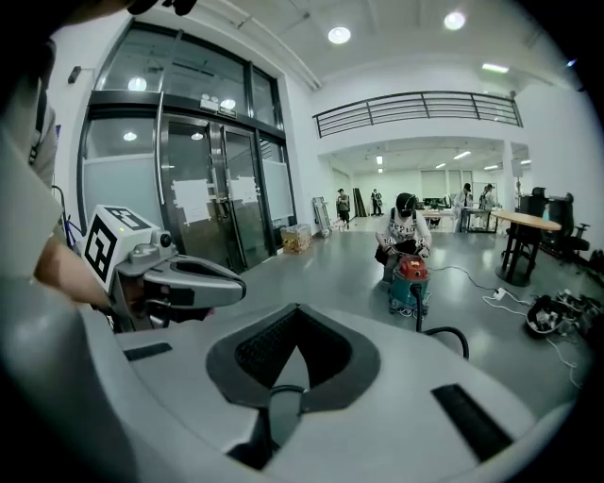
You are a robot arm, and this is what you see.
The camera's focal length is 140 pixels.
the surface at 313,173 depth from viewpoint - 3.82 m
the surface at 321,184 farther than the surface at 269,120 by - 1.33 m
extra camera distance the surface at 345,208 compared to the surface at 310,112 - 1.94 m
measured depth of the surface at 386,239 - 1.42 m
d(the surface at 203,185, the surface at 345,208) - 5.11 m
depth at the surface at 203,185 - 1.74 m
